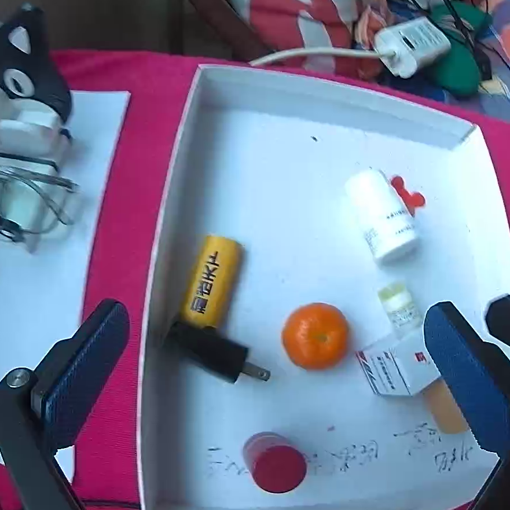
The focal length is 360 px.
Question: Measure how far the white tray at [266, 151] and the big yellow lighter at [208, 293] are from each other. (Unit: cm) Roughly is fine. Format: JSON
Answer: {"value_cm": 12}

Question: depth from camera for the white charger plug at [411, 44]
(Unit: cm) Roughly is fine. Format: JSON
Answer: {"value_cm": 34}

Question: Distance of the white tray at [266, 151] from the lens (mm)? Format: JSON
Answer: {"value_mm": 269}

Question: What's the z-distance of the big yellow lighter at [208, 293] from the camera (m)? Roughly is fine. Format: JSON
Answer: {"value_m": 0.20}

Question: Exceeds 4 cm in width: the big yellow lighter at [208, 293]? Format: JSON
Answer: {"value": false}

